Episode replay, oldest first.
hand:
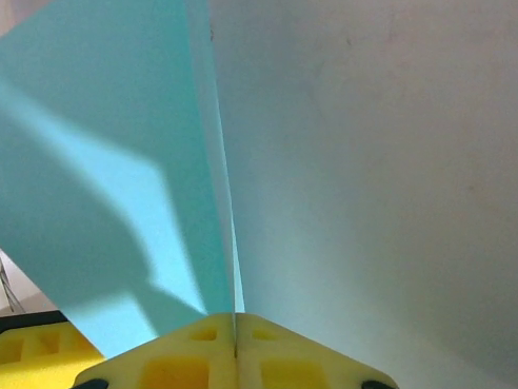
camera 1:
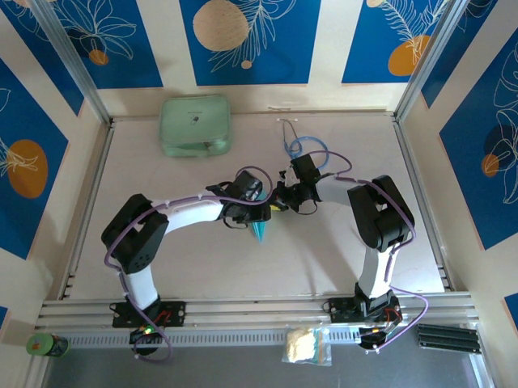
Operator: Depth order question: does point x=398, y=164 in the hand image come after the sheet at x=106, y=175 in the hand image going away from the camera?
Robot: No.
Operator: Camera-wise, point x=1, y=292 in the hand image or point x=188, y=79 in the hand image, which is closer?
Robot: point x=188, y=79 in the hand image
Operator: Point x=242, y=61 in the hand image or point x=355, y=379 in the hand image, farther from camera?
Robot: point x=242, y=61 in the hand image
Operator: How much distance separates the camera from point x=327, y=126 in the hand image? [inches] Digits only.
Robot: 3.7
